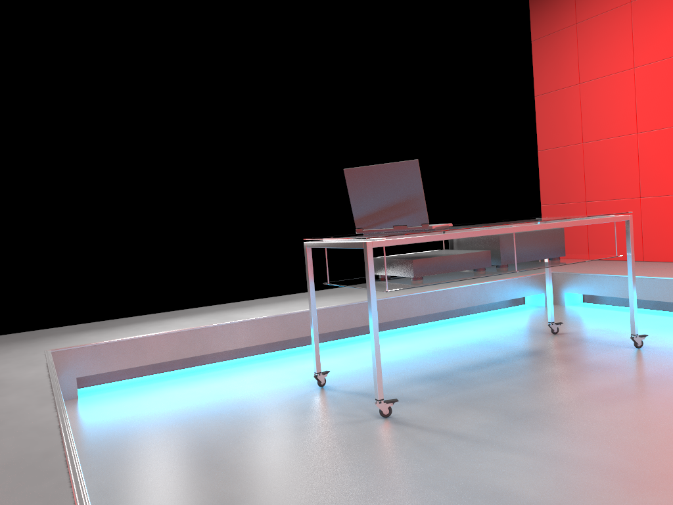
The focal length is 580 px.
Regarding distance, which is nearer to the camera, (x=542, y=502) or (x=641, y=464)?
(x=542, y=502)

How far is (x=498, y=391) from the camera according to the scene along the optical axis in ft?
7.97

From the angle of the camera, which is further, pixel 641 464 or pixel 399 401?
pixel 399 401

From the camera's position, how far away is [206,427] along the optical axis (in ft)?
7.46

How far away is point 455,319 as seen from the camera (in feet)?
13.5

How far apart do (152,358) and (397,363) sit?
4.14 ft

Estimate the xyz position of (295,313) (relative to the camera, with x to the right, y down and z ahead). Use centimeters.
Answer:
(-24, 36, 337)

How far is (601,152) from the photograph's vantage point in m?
4.82

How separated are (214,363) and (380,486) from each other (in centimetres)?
187

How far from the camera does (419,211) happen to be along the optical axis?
2.34 meters

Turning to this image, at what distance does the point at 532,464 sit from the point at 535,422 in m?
0.35

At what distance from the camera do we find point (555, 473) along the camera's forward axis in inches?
65.1

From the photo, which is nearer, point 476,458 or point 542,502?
point 542,502

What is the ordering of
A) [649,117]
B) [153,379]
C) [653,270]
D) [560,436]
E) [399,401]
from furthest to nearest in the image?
[649,117]
[653,270]
[153,379]
[399,401]
[560,436]

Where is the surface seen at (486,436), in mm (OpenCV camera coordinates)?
(502, 619, 1957)

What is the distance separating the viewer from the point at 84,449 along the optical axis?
7.00 feet

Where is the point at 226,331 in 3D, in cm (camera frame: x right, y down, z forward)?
(-60, 43, 318)

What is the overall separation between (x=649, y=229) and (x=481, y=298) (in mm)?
1571

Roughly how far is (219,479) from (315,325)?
0.98 meters

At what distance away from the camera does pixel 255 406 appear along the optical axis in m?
2.48

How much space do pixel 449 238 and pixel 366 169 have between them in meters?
0.44

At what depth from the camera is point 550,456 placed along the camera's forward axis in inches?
69.6

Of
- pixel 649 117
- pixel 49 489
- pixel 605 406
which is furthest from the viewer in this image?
pixel 649 117
